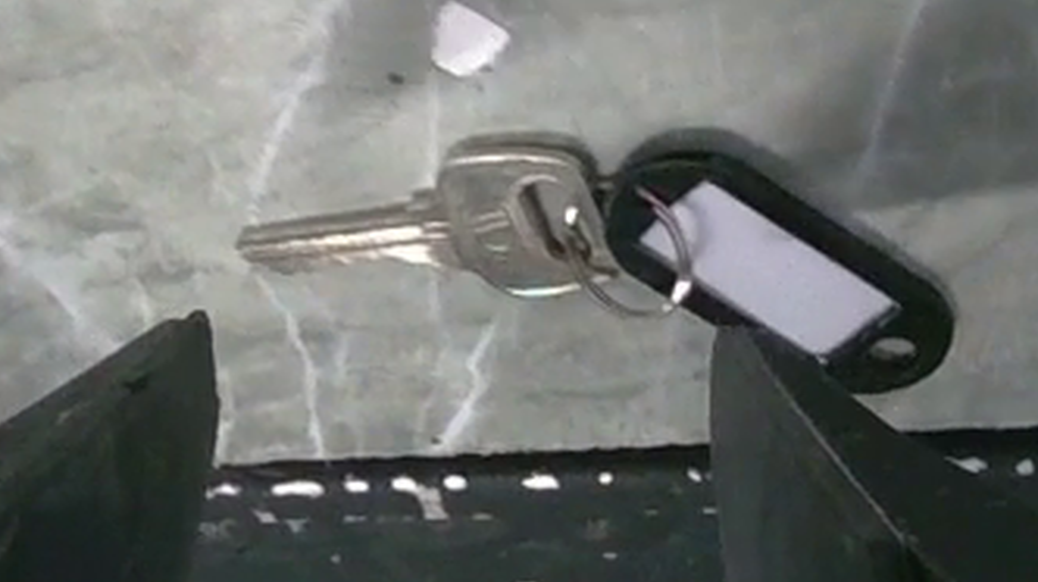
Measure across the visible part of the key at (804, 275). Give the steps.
Real size ≈ 4.8 cm
Edges: (619, 170), (945, 356)
Apparent size = √((945 − 619)² + (356 − 170)²) = 375 px
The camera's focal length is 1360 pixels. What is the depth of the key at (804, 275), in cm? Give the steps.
Distance = focal length × real size / apparent size = 1360 × 4.8 / 375 = 17.4 cm
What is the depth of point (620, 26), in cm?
15.0
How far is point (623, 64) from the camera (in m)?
0.15
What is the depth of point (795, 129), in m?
0.15
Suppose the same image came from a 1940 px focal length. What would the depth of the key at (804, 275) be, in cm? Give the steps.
Distance = focal length × real size / apparent size = 1940 × 4.8 / 375 = 24.8 cm
